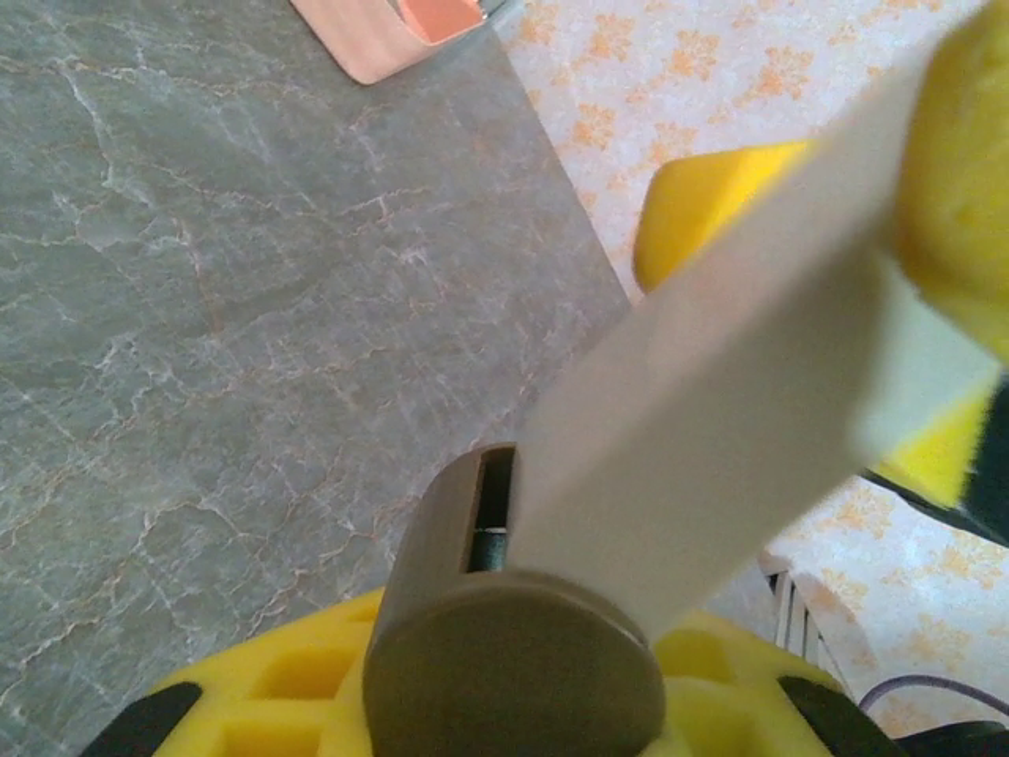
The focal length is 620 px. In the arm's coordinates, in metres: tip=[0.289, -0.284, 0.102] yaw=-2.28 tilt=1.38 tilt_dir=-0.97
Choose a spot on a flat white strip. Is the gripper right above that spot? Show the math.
Flat white strip: at (710, 426)
Going straight down, the gripper lands at: (170, 725)
Error right in the image ≈ -0.030 m, ignoring height (the point only appears right of the landing spot because of the viewpoint)
Error up in the image ≈ -0.008 m, ignoring height (the point only appears above the landing spot because of the viewpoint)
Image right, in the arm's axes = (cos(yaw), sin(yaw)) = (cos(-2.28), sin(-2.28)) = (-0.651, -0.759)
Image up, in the arm's axes = (-sin(yaw), cos(yaw)) = (0.759, -0.651)
Move = error right × image right + error up × image up = -0.030 × (-0.651, -0.759) + (-0.008) × (0.759, -0.651) = (0.013, 0.028) m
Target = tip + move = (0.289, -0.284) + (0.013, 0.028) = (0.302, -0.256) m
Length of the move = √(0.013² + 0.028²) = 0.031 m
Lined up (within 0.02 m)? 0.031 ≥ 0.02, so no
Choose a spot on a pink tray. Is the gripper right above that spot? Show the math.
Pink tray: at (371, 40)
Going straight down, the gripper lands at: (170, 725)
Error right in the image ≈ -0.037 m, ignoring height (the point only appears right of the landing spot because of the viewpoint)
Error up in the image ≈ 0.310 m
Image right, in the arm's axes = (cos(yaw), sin(yaw)) = (cos(-2.28), sin(-2.28)) = (-0.651, -0.759)
Image up, in the arm's axes = (-sin(yaw), cos(yaw)) = (0.759, -0.651)
Move = error right × image right + error up × image up = -0.037 × (-0.651, -0.759) + 0.310 × (0.759, -0.651) = (0.259, -0.174) m
Target = tip + move = (0.289, -0.284) + (0.259, -0.174) = (0.548, -0.458) m
Length of the move = √(0.259² + (-0.174)²) = 0.312 m
Lined up (within 0.02 m)? 0.312 ≥ 0.02, so no
